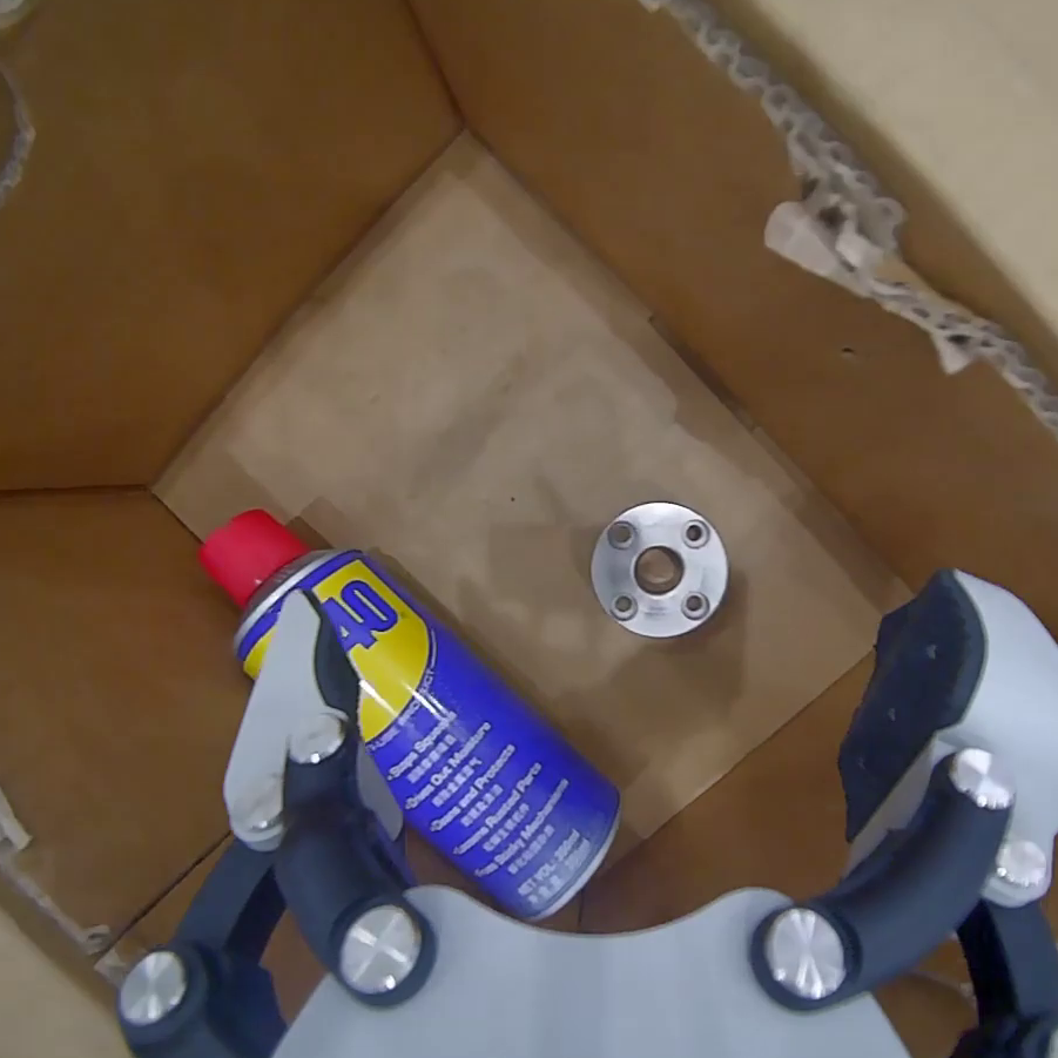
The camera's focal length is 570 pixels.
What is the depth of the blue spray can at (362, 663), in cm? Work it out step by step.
True span ≈ 19.4 cm
Edge pixels: (218, 529), (591, 875)
Span in pixels = √((591 − 218)² + (875 − 529)²) = 509 px
Distance from the camera = focal length × true span ÷ span in pixels = 570 × 19.4 ÷ 509 = 21.7 cm
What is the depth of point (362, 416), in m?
0.249
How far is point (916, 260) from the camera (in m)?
0.095
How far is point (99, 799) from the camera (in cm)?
14.9
